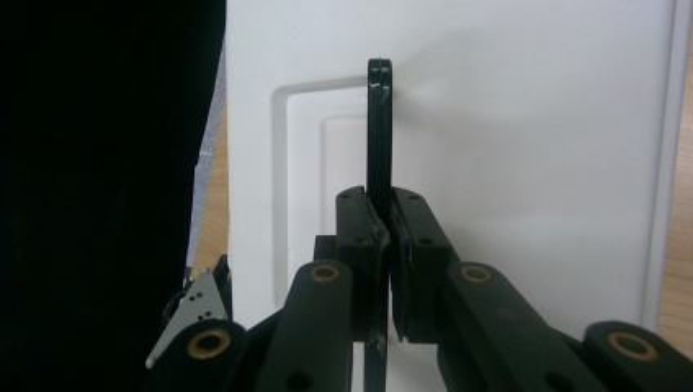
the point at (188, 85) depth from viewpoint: 46.2 in
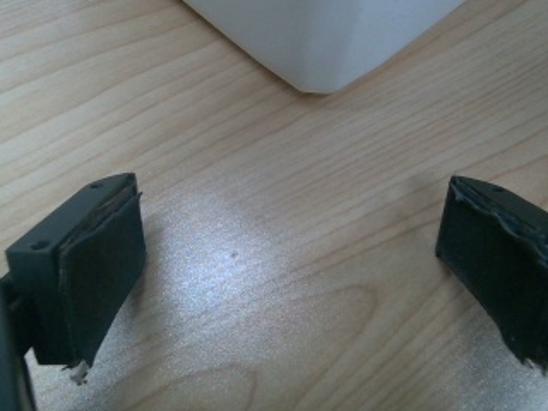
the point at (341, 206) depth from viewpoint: 4.3 in
